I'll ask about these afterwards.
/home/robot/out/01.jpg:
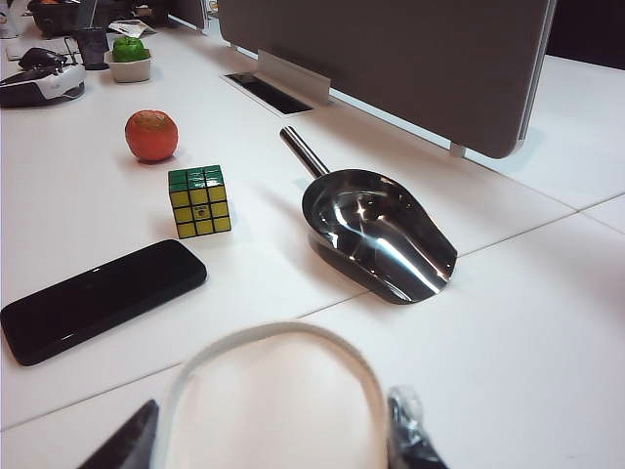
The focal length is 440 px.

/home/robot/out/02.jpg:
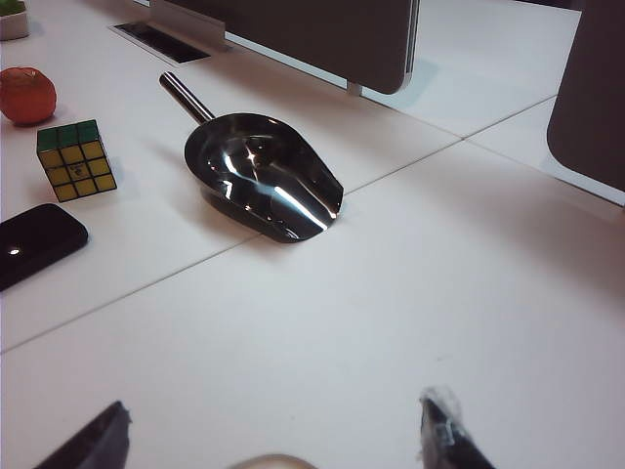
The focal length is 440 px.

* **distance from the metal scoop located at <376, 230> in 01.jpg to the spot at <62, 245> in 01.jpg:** 33.3 cm.
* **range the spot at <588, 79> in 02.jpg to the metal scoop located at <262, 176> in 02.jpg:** 30.6 cm.
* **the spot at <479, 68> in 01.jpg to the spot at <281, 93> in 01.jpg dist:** 50.6 cm.
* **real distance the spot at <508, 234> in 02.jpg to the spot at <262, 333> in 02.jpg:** 23.6 cm.
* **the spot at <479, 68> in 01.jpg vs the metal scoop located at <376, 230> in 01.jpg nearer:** The metal scoop located at <376, 230> in 01.jpg.
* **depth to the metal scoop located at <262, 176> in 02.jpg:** 44.3 cm.
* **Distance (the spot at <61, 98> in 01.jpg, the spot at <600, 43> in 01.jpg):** 128.8 cm.
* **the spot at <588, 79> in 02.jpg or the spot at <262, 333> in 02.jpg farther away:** The spot at <588, 79> in 02.jpg.
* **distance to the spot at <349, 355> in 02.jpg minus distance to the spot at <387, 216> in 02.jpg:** -12.1 cm.
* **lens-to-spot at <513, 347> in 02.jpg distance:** 30.4 cm.
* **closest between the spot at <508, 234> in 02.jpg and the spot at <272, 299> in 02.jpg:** The spot at <272, 299> in 02.jpg.
